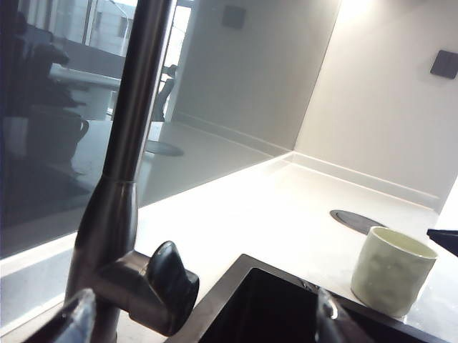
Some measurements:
**I'd like to know the distance between the drain at pixel [361, 224] and the mug at pixel [395, 264].
Options: 0.83m | 0.38m**
0.38m

**Which object lies further away from the lens, the mug at pixel [395, 264] or the drain at pixel [361, 224]?
Options: the drain | the mug**
the drain

**The mug at pixel [395, 264] — real length?
Options: 0.12m | 0.22m**
0.12m

**please estimate depth for the faucet
Options: 0.11m | 0.16m**
0.16m

